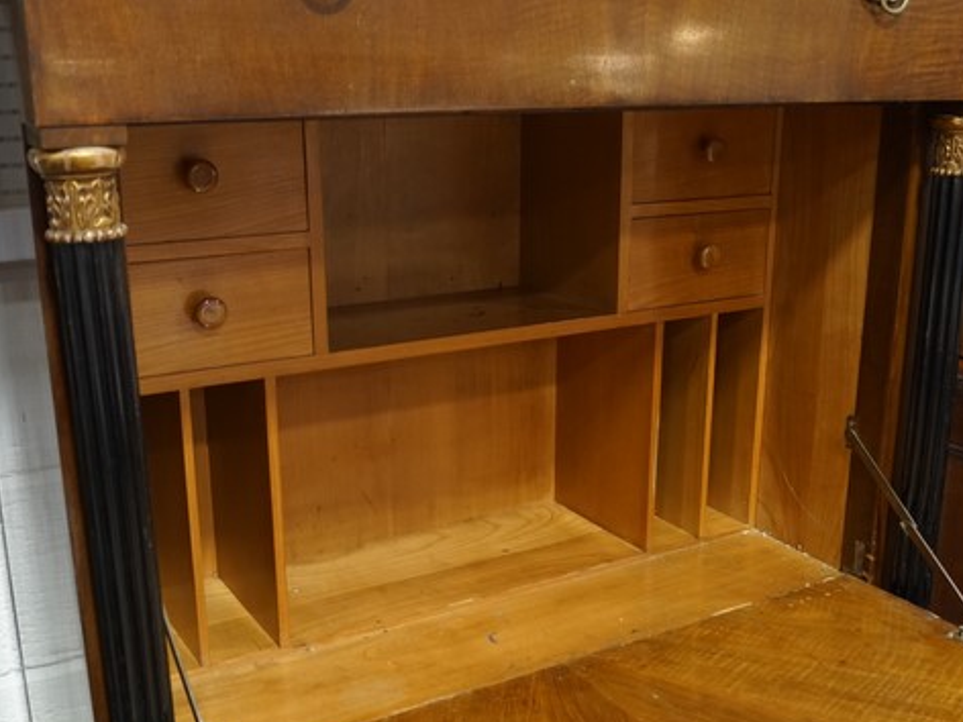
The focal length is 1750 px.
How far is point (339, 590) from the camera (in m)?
1.923
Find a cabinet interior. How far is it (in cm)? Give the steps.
Location: (515, 372)
Edge pixels: (154, 531), (870, 207)
Size in the image = sqrt((870 - 154)^2 + (531 - 207)^2) = 786 px
Real size ≈ 88.0 cm
Depth = focal length * real size / size in the image = 1750 * 88.0 / 786 = 195.9 cm
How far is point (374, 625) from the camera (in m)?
1.846
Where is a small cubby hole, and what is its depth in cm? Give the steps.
Location: (468, 223)
Edge pixels: (325, 243), (619, 198)
Size in the image = sqrt((619 - 325)^2 + (243 - 198)^2) = 297 px
Real size ≈ 33.1 cm
Depth = focal length * real size / size in the image = 1750 * 33.1 / 297 = 195.0 cm
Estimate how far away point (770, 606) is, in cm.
187.1
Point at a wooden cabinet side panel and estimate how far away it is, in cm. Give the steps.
Location: (815, 323)
Edge pixels: (802, 547), (835, 107)
Size in the image = sqrt((835 - 802)^2 + (547 - 107)^2) = 441 px
Real size ≈ 49.2 cm
Depth = focal length * real size / size in the image = 1750 * 49.2 / 441 = 195.2 cm
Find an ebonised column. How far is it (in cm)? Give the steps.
Location: (937, 341)
Edge pixels: (908, 598), (961, 117)
Size in the image = sqrt((961 - 908)^2 + (598 - 117)^2) = 484 px
Real size ≈ 49.7 cm
Depth = focal length * real size / size in the image = 1750 * 49.7 / 484 = 179.7 cm
